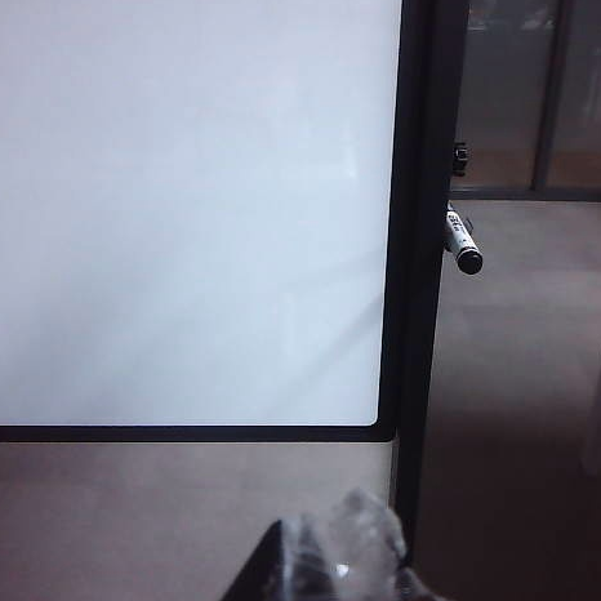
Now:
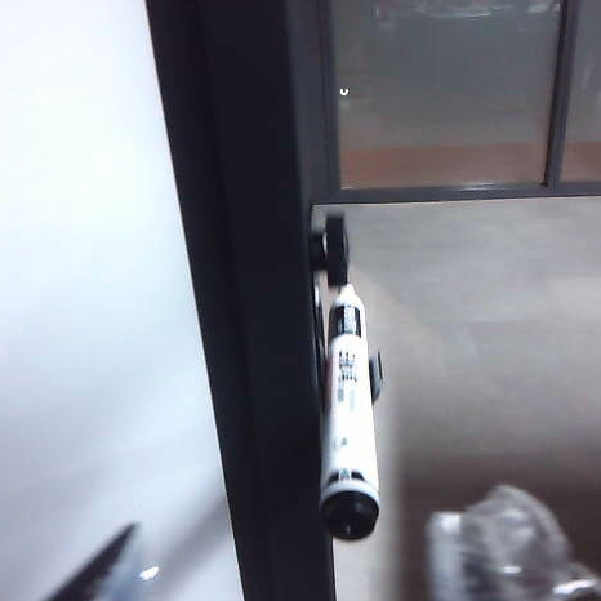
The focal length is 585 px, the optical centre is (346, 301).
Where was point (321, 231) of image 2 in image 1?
[457, 148]
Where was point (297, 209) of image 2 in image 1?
[453, 134]
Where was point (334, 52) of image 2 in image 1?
hidden
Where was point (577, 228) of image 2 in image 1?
[559, 229]
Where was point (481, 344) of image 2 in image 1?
[472, 323]
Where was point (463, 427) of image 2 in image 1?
[456, 389]
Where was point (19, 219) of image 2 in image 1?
[322, 136]
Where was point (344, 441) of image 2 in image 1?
[463, 241]
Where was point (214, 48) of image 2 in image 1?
[433, 66]
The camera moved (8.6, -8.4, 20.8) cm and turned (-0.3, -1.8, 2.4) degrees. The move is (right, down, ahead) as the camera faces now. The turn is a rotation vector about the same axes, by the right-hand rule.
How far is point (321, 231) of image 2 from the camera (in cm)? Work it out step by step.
Match in image 1: (457, 148)
Lens distortion: small
Corrected for the turn = (457, 148) rotated by (0.3, 1.8, -2.4) degrees = (470, 139)
Shift in x = 470 - 321 = 149 px
Pixels from centre = 470 - 346 = 124 px
Depth = (focal length * move right - pixels from centre * move ahead) / shift = (585 * 8.6 - 124 * 20.8) / 149 = (5031 - 2579.2) / 149 = 2451.8 / 149 = 16.5 cm
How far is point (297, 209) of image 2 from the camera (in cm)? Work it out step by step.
Match in image 1: (453, 134)
Lens distortion: small
Corrected for the turn = (453, 134) rotated by (0.3, 1.8, -2.4) degrees = (465, 125)
Shift in x = 465 - 297 = 168 px
Pixels from centre = 465 - 346 = 119 px
Depth = (focal length * move right - pixels from centre * move ahead) / shift = (585 * 8.6 - 119 * 20.8) / 168 = (5031 - 2475.2) / 168 = 2555.8 / 168 = 15.2 cm
